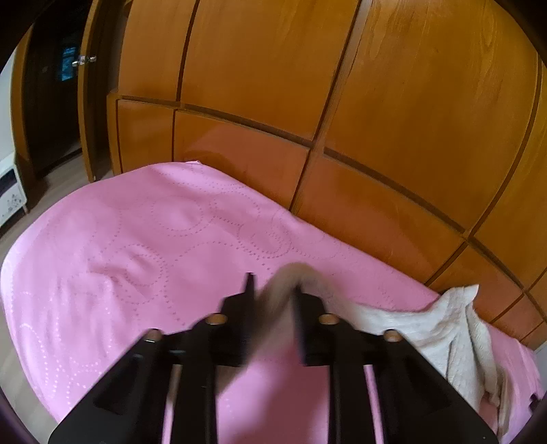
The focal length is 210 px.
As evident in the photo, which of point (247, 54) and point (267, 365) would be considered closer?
point (267, 365)

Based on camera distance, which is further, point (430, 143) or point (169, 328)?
point (430, 143)

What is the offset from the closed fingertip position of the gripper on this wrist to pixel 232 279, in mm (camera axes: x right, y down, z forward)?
(-57, 41, 159)

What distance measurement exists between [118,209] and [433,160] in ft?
1.954

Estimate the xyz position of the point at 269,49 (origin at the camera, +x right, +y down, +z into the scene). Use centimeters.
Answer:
(-0.7, -34.7, 30.5)

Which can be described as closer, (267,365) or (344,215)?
(267,365)

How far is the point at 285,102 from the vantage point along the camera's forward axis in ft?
1.181

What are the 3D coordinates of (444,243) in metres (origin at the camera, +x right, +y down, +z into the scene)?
(0.384, 0.038, 0.355)

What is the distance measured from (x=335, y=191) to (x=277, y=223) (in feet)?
0.447

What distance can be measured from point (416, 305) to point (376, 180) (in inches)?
10.68

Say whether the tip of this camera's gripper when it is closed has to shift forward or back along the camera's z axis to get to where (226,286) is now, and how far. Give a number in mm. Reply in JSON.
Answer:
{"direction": "forward", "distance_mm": 148}

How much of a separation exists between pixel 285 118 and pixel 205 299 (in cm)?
35.1

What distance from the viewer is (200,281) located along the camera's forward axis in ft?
0.891

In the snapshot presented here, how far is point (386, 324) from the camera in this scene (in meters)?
0.281

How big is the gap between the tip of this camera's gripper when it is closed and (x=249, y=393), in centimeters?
15.9

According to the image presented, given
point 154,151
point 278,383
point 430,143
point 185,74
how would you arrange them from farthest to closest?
1. point 154,151
2. point 185,74
3. point 430,143
4. point 278,383

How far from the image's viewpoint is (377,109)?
301 millimetres

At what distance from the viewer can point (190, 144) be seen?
49.4 centimetres

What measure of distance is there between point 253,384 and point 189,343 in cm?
17.9

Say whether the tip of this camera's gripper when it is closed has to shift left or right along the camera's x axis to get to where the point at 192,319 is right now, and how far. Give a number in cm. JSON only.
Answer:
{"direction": "left", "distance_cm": 9.8}

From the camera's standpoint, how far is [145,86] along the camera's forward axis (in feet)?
1.457

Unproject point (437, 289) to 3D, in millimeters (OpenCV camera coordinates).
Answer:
(427, 164, 406)

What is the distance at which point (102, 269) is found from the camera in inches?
8.97

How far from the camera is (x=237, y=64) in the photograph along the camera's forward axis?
0.343 meters

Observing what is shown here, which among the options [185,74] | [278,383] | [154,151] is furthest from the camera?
[154,151]

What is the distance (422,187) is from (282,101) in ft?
1.058

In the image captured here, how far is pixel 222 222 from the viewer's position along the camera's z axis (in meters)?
0.370
